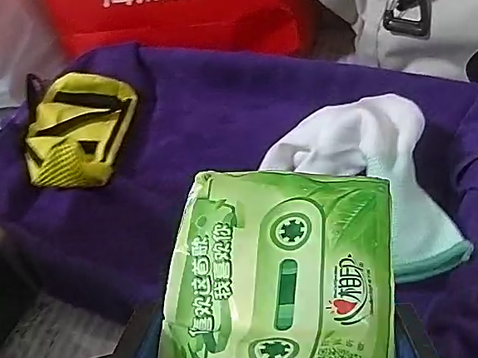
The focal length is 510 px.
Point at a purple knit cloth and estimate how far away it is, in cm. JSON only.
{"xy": [206, 111], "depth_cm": 39.1}
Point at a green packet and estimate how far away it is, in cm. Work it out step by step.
Pixel: (276, 345)
Edges: (163, 323), (392, 341)
Size in pixels = √((392 − 163)² + (341 − 323)²) = 230 px
True size ≈ 4.9 cm
Distance from the camera = focal length × true size / size in pixels = 510 × 4.9 / 230 = 10.9 cm
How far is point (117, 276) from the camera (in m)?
0.249
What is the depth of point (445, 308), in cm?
21.2
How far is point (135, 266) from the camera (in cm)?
28.9
